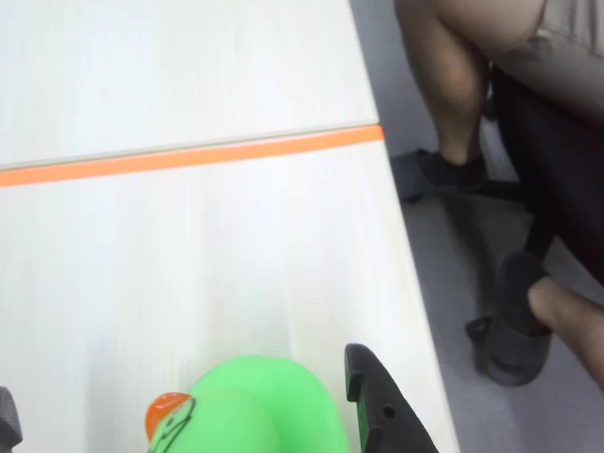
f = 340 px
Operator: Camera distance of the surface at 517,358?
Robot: 24.1 inches.
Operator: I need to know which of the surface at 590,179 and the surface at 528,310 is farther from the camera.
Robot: The surface at 528,310.
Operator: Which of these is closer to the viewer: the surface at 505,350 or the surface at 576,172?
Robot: The surface at 576,172.
